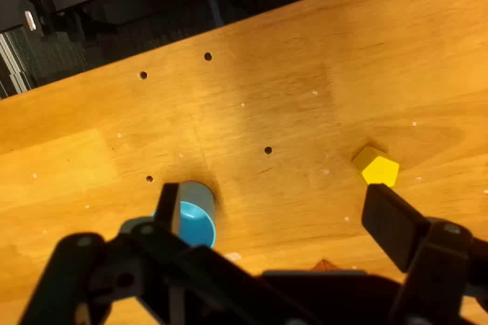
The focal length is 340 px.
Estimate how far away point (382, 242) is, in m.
0.145
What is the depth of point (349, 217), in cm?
45.3
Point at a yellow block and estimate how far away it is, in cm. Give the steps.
Position in the image: (374, 164)
Edge pixels: (358, 154), (394, 182)
Apparent size = sqrt((394 - 358)^2 + (182 - 154)^2) = 46 px
Physical size: about 5.1 cm
Distance = focal length * physical size / apparent size = 340 * 5.1 / 46 = 37.7 cm
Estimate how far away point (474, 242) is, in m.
0.115
